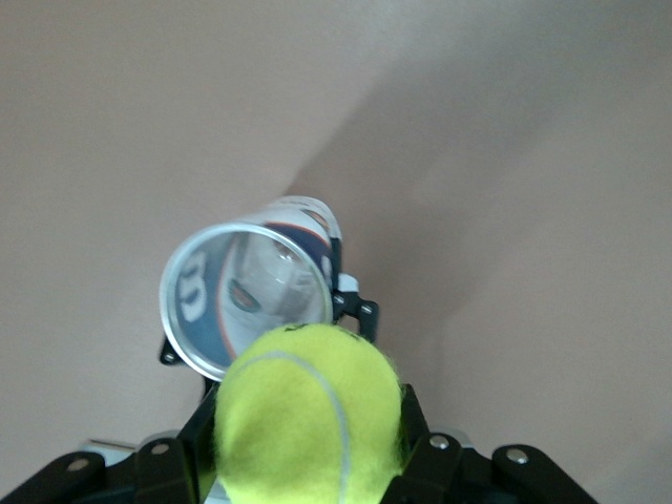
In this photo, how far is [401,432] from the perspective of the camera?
0.433ft

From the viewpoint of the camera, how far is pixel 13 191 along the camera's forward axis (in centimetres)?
39.1

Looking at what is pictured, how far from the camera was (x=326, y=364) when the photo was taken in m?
0.13

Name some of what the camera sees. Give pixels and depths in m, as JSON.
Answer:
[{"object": "tennis ball", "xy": [310, 415], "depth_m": 0.116}]

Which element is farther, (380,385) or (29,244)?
(29,244)

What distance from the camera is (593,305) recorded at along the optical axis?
15.27 inches

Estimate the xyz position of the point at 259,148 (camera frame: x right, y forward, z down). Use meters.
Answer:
(-0.070, 0.364, -0.094)

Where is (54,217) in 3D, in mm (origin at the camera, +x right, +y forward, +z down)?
(-280, 397, -35)

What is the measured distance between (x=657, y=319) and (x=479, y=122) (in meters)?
0.26

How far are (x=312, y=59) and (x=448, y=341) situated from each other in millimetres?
294

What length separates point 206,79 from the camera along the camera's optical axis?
0.35 m

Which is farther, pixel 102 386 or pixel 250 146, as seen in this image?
pixel 102 386

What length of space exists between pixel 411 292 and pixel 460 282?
0.05 metres

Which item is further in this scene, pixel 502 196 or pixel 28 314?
pixel 28 314

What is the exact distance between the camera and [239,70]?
13.58 inches

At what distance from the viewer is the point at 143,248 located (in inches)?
15.76

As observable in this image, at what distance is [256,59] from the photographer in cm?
34.1

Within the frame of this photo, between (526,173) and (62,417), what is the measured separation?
1.867 feet
